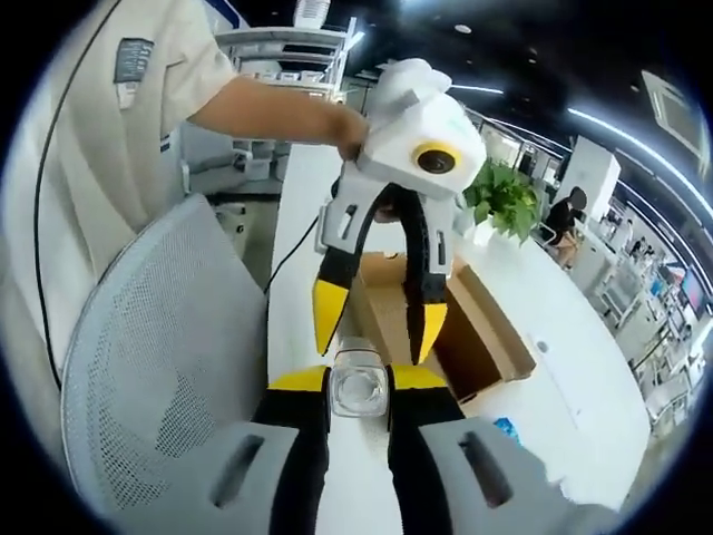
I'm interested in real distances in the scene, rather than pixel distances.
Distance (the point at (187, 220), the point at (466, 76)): 603.7cm
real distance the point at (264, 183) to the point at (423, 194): 263.9cm
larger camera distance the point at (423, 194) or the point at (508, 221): the point at (508, 221)
